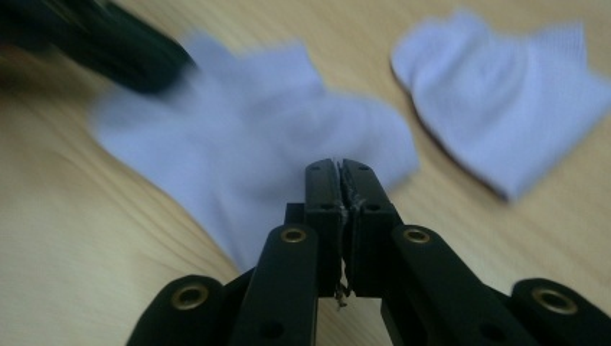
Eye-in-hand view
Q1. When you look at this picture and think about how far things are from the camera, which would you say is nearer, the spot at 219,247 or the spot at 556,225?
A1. The spot at 219,247

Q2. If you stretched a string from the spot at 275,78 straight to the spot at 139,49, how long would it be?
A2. About 5.5 centimeters

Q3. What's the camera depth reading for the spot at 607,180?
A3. About 15.4 centimeters

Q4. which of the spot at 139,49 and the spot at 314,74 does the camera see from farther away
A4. The spot at 314,74

